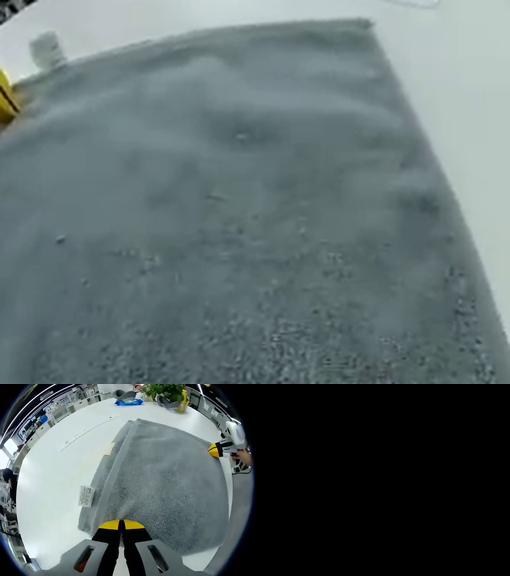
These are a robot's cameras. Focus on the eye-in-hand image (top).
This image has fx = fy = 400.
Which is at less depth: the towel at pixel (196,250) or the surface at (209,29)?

It looks like the towel at pixel (196,250) is nearer.

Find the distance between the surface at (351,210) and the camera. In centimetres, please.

Roughly 16.4 cm from the viewpoint.

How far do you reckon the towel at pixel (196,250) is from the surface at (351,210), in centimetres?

~6.7 cm

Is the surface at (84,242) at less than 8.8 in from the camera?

Yep

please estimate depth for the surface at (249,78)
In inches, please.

Estimated at 10.0 in.

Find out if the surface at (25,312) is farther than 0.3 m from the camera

Nope

